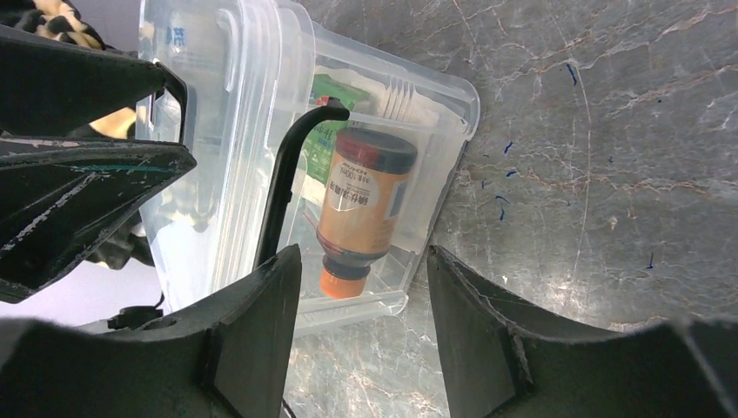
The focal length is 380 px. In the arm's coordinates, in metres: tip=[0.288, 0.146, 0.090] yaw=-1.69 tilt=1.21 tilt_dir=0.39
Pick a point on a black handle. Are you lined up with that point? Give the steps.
Black handle: pixel (332, 112)
Where the gripper would land if it went straight down: (486, 248)
Offset right in the picture ≈ -0.008 m
Offset up in the picture ≈ 0.056 m
Picture right, in the arm's axes = (cos(yaw), sin(yaw)) = (cos(-1.69), sin(-1.69)) = (-0.119, -0.993)
Picture up, in the arm's axes = (-sin(yaw), cos(yaw)) = (0.993, -0.119)
Move = offset right × picture right + offset up × picture up = -0.008 × (-0.119, -0.993) + 0.056 × (0.993, -0.119) = (0.057, 0.001) m
Target = tip + move = (0.288, 0.146) + (0.057, 0.001) = (0.345, 0.147) m
Distance to move = √(0.057² + 0.001²) = 0.057 m
Lined up (within 0.02 m)? 0.057 ≥ 0.02, so no
